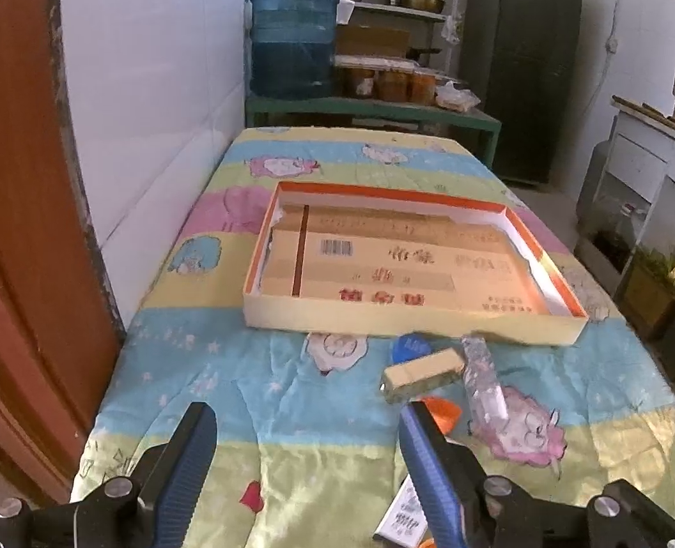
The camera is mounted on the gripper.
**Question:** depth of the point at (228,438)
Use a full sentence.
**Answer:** The z-distance from the camera to the point at (228,438) is 8.7 inches.

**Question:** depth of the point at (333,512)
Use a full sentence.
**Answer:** The z-distance from the camera to the point at (333,512) is 7.4 inches.

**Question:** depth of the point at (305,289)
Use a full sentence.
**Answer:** The z-distance from the camera to the point at (305,289) is 13.6 inches.

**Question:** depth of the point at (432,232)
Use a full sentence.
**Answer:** The z-distance from the camera to the point at (432,232) is 18.0 inches.

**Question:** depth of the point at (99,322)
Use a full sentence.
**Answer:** The z-distance from the camera to the point at (99,322) is 9.6 inches.

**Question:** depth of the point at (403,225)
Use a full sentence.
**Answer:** The z-distance from the camera to the point at (403,225) is 18.2 inches.

